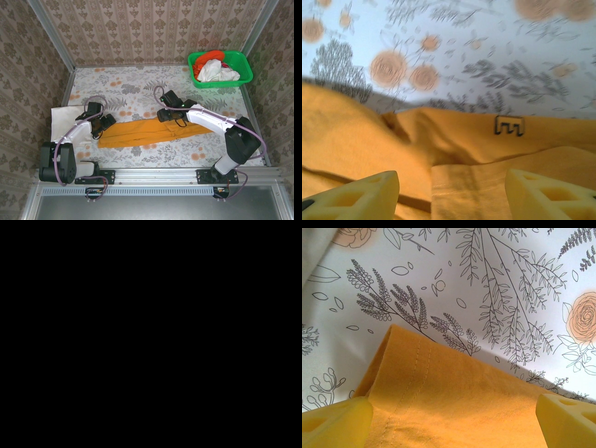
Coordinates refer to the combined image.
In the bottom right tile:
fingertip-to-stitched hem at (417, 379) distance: 2.4 cm
